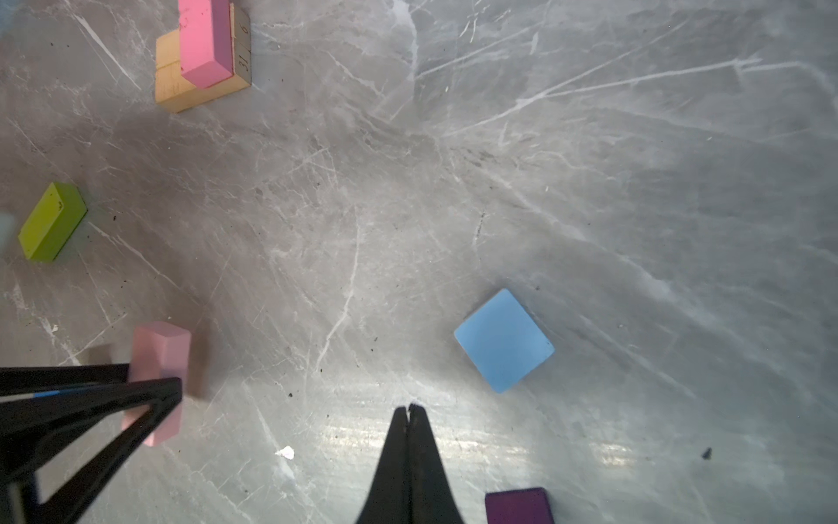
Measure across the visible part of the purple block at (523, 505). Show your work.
Actual size: about 2.9 cm
Edges: (485, 505), (550, 505)
Size in pixels = 550 - 485 = 65 px
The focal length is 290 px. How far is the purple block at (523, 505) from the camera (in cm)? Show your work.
Depth = focal length * actual size / size in pixels = 290 * 2.9 / 65 = 12.9 cm
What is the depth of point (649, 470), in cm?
12.8
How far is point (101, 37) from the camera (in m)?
0.268
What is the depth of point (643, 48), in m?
0.141
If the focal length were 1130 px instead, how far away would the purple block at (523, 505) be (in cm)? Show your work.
Depth = focal length * actual size / size in pixels = 1130 * 2.9 / 65 = 50.4 cm
